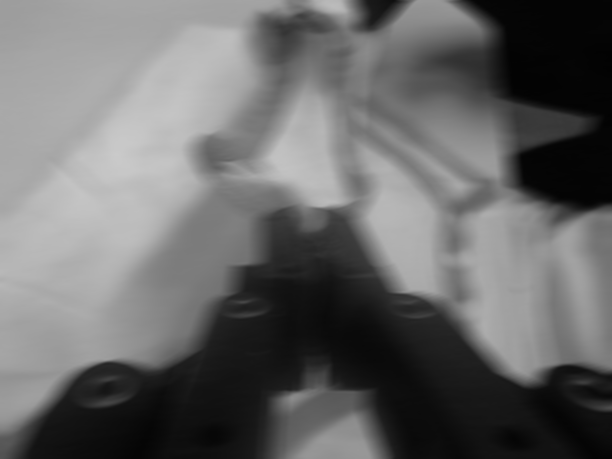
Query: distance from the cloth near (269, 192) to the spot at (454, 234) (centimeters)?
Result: 14.0
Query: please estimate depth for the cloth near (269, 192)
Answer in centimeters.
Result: 11.9
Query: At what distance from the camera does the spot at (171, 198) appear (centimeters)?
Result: 19.9
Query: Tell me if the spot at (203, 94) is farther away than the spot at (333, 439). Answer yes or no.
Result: yes
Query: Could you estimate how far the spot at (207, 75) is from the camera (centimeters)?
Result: 26.6
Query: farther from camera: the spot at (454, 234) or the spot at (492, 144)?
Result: spot at (492, 144)
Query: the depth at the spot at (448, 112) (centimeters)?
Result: 30.5
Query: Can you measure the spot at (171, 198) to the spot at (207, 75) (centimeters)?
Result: 10.9
